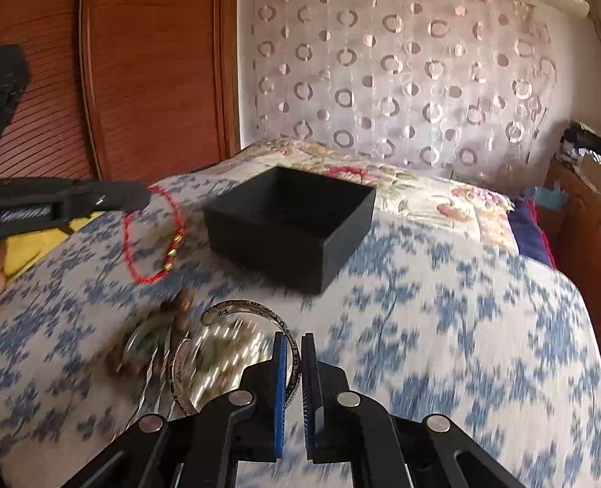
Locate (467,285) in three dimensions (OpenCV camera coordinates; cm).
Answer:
(16.6, 3.7, 24.9)

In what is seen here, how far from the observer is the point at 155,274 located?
26.0 centimetres

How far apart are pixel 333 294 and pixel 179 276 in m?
0.15

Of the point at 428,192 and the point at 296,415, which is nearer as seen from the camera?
the point at 296,415

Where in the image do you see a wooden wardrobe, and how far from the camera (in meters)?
[146, 64], 0.802 meters

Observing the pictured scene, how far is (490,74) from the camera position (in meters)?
1.35

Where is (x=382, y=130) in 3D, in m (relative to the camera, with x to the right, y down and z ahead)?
(0.593, -0.832, 1.911)

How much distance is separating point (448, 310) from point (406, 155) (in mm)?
1965

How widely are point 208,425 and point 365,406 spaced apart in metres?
0.04

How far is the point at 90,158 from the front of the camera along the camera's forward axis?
0.75 m

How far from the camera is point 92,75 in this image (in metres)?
0.61

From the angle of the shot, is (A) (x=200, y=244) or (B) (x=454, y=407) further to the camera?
(A) (x=200, y=244)

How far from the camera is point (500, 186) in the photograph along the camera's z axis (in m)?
1.69

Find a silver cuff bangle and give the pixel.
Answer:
(225, 310)

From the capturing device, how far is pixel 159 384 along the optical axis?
0.16m

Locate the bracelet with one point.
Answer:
(154, 241)

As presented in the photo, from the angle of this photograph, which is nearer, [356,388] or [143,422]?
[143,422]

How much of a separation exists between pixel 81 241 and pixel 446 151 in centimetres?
210.1

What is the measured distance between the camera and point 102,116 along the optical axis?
718mm

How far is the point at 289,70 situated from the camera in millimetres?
1912
